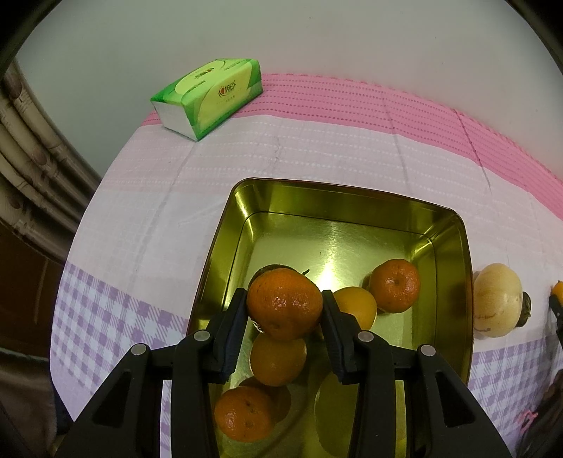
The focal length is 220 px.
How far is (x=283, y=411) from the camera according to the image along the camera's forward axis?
4.61 inches

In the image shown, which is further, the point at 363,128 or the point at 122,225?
the point at 363,128

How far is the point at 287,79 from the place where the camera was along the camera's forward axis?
28.2cm

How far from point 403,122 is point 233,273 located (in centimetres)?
28.0

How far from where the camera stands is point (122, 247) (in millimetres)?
180

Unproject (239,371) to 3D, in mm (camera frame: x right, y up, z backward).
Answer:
(-30, -95, -132)

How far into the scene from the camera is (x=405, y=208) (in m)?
0.136

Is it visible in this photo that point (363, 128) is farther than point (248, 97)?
No

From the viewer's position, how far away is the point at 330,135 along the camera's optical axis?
0.220 m

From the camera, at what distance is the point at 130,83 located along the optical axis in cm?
30.4

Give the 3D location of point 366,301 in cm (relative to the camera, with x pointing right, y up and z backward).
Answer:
(5.1, -3.8, -12.0)

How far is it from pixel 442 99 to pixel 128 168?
20.28 inches

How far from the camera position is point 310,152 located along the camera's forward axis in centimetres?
21.0

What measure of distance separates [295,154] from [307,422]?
23.8cm

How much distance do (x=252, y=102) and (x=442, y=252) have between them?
0.292 meters

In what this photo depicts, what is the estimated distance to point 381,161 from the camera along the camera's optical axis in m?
0.201

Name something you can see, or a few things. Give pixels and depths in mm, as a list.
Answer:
- gold tin tray (337, 200): 147 mm
- mandarin (284, 304): 92 mm
- green tissue pack (208, 97): 200 mm

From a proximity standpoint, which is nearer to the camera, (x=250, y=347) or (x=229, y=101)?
(x=250, y=347)
